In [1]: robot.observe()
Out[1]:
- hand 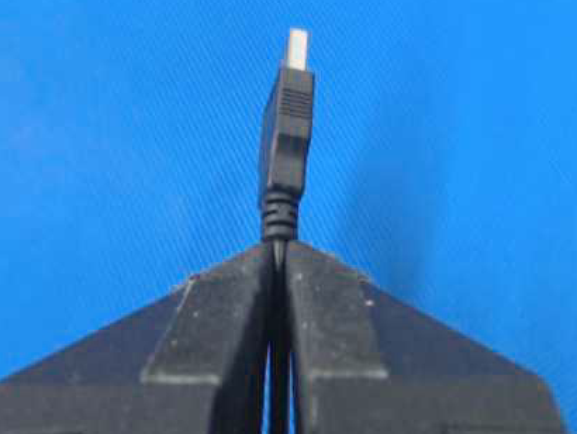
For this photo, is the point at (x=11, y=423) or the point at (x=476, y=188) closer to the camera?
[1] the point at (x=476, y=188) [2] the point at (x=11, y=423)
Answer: [2] the point at (x=11, y=423)
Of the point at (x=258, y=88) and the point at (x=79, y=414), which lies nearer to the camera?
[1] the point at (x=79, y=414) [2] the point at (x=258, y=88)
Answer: [1] the point at (x=79, y=414)
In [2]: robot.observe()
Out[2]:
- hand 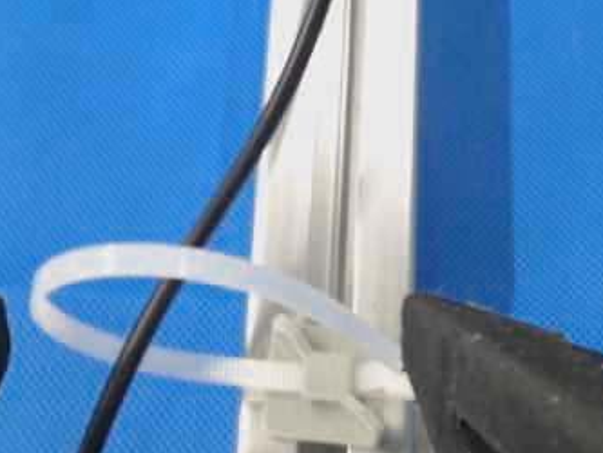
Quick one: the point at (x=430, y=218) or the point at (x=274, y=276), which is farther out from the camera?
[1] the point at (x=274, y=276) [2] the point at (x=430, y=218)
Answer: [2] the point at (x=430, y=218)
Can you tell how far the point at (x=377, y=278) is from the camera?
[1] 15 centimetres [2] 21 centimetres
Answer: [2] 21 centimetres
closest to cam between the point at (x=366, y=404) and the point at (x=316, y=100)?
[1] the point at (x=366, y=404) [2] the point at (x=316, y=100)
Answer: [1] the point at (x=366, y=404)
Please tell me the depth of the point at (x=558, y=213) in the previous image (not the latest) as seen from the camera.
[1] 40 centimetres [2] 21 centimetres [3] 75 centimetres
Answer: [2] 21 centimetres
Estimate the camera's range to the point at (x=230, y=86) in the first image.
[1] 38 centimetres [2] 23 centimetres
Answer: [2] 23 centimetres
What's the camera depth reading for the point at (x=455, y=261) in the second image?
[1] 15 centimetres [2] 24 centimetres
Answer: [2] 24 centimetres
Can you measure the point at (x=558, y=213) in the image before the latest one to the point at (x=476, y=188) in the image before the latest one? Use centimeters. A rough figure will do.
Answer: 2 centimetres
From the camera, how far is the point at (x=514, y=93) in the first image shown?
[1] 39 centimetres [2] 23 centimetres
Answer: [2] 23 centimetres
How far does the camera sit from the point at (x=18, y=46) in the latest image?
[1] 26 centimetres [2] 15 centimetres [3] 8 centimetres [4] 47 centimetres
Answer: [1] 26 centimetres
